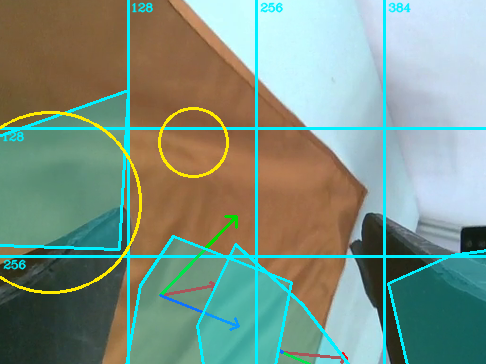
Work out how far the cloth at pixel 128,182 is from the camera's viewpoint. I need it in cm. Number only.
21.0
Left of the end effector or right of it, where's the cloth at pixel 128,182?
left
